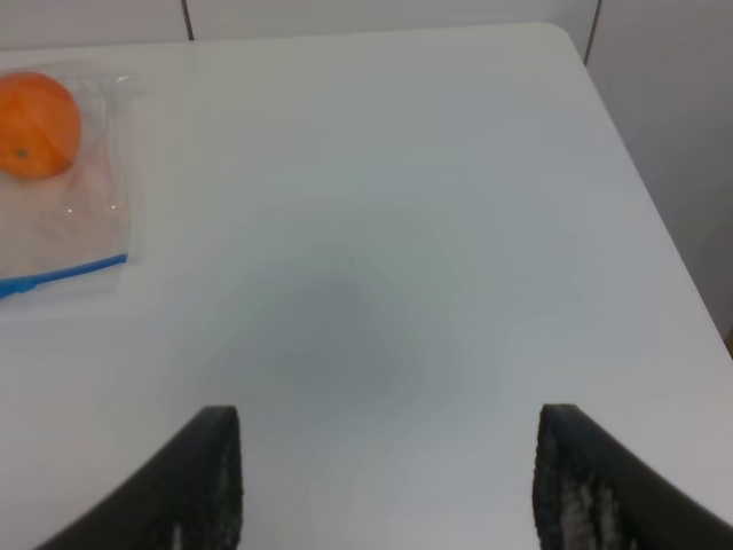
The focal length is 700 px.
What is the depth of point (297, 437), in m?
0.39
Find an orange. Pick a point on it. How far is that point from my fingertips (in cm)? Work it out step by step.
Where the fingertips would meet: pixel (383, 450), depth ≈ 12.0 cm
Orange: pixel (37, 124), depth ≈ 49.7 cm
Ahead = object depth - fingertip depth = 49.7 - 12.0 = 37.7 cm
Right of the fingertips ≈ -23.6 cm
Down from the fingertips ≈ -13.7 cm
Total distance = √(ahead² + right² + down²) = √(37.7² + (-23.6)² + (-13.7)²) = 46.5 cm
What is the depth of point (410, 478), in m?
0.37
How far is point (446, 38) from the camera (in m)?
0.65
